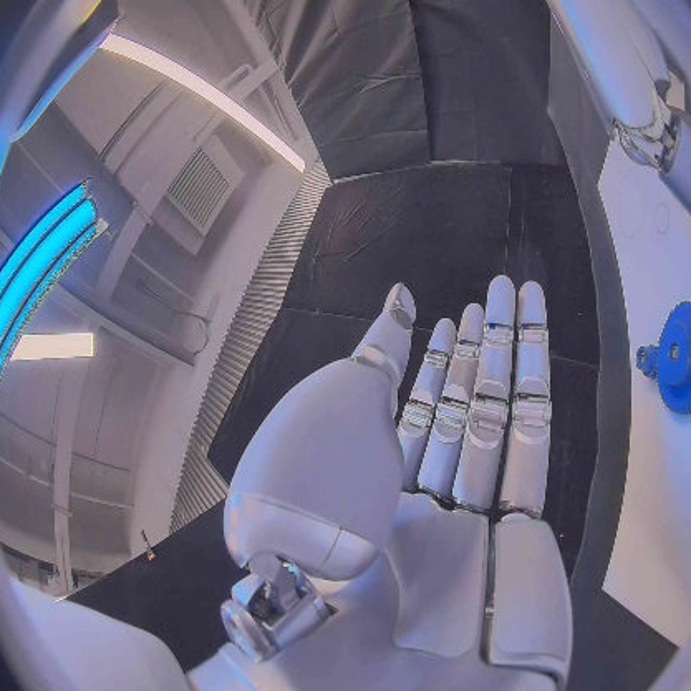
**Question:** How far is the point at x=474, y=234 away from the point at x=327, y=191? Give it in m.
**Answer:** about 1.05 meters

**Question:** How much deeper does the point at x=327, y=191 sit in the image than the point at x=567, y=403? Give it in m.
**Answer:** about 1.00 meters

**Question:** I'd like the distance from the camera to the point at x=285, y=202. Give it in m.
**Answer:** about 1.95 meters

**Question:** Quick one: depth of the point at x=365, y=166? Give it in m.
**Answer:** about 1.22 meters

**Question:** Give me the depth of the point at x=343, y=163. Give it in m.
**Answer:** about 1.27 meters

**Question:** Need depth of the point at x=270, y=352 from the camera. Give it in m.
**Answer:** about 1.05 meters

